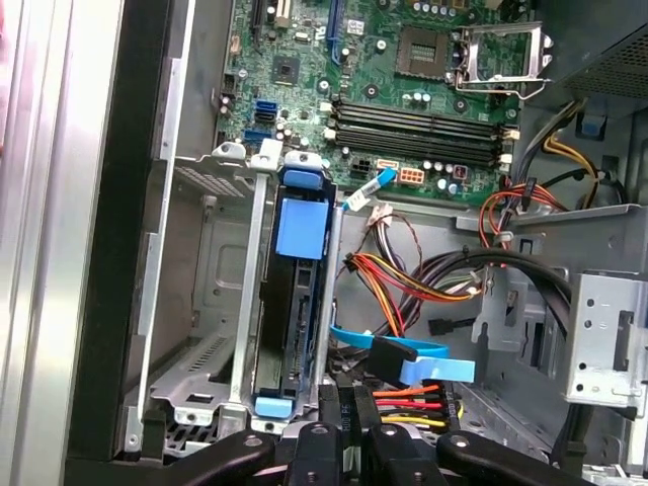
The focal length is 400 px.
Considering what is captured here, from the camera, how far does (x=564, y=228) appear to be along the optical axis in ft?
0.85

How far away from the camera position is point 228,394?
20.8cm

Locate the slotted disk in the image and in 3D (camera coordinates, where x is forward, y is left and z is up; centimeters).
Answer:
(295,315), at (19.2, 1.4, -3.2)

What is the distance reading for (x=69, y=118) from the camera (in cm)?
33.6

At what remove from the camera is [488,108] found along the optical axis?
33.7 centimetres

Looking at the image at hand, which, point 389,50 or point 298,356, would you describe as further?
point 389,50

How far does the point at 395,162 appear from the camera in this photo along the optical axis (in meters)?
0.33

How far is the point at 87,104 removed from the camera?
13.26 inches

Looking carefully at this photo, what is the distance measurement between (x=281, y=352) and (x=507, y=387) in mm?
206

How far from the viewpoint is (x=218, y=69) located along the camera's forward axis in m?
0.32

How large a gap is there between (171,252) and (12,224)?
177 mm

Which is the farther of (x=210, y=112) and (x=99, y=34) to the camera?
(x=99, y=34)

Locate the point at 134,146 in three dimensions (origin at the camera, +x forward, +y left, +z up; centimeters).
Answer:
(16.8, 8.0, 4.3)

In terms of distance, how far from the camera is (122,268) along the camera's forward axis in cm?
16.8

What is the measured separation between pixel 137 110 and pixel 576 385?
0.774 feet

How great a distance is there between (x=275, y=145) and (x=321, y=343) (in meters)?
0.14

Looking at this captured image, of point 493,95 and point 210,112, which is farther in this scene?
point 493,95

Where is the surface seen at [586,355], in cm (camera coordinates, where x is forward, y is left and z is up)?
(18.9, -12.6, -5.1)
